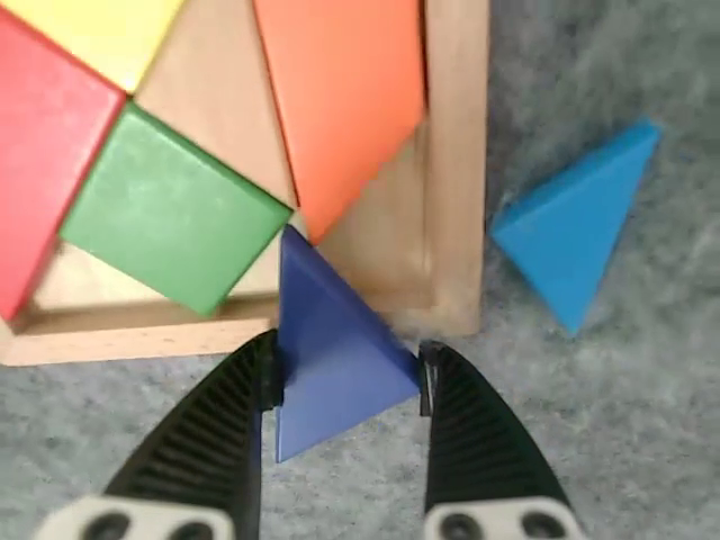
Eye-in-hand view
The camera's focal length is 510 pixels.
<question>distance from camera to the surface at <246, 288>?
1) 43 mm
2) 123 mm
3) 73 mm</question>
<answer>2</answer>
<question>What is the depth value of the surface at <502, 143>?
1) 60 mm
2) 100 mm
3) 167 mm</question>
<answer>2</answer>
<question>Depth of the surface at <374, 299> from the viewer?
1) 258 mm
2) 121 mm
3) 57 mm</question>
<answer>2</answer>
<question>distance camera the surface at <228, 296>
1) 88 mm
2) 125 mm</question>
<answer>2</answer>
